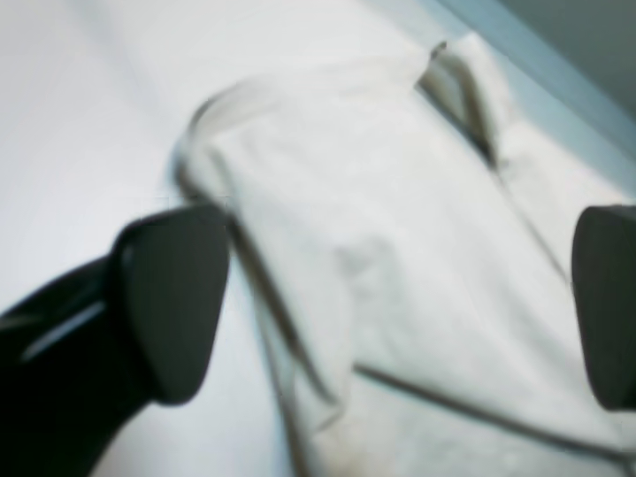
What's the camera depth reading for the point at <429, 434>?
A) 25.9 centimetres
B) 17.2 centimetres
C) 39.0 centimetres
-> A)
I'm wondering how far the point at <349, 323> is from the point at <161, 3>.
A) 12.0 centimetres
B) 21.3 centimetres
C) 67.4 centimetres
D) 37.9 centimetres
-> B)
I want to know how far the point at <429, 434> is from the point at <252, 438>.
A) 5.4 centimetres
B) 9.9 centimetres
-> B)
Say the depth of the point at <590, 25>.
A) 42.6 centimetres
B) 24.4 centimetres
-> A)
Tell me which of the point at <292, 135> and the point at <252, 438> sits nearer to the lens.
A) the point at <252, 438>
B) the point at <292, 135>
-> A)
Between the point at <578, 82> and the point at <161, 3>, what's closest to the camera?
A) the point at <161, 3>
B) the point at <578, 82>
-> A)
